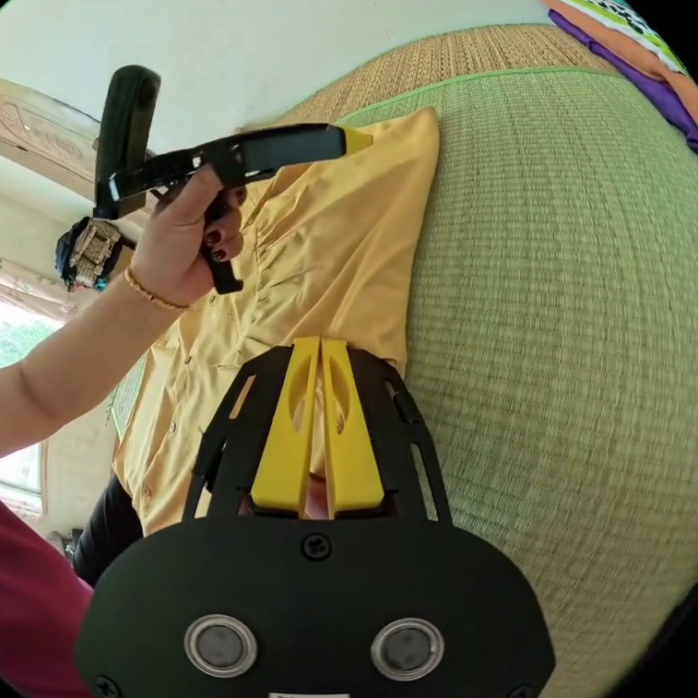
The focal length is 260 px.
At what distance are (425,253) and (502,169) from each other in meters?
0.115

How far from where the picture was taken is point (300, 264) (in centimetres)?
27.1

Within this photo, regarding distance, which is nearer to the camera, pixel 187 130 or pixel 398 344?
pixel 398 344

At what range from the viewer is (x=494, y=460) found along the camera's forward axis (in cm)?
13.3

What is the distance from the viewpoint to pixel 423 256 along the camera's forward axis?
204 mm

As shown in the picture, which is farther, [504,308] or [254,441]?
[504,308]

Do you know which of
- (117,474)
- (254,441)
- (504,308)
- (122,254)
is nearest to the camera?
(254,441)

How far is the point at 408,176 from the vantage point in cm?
22.1

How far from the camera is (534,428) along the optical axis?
126mm

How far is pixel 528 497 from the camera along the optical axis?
0.373 ft

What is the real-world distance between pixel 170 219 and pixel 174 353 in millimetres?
375

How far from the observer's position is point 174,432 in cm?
35.7

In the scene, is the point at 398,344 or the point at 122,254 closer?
the point at 398,344

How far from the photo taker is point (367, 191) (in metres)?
0.244

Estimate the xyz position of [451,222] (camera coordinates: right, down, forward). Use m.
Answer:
(0.090, -0.106, 0.198)

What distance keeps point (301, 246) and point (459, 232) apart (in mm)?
173

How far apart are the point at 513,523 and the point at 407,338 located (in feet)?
0.467

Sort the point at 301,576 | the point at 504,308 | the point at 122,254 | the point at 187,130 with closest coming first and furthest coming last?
the point at 301,576
the point at 504,308
the point at 187,130
the point at 122,254

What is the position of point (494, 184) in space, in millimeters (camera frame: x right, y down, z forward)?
(131, -140, 181)

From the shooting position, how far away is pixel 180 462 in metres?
0.321

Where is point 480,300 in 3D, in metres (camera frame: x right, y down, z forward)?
(0.093, -0.033, 0.167)

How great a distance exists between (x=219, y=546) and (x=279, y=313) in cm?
24.1

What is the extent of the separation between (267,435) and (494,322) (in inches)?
6.09
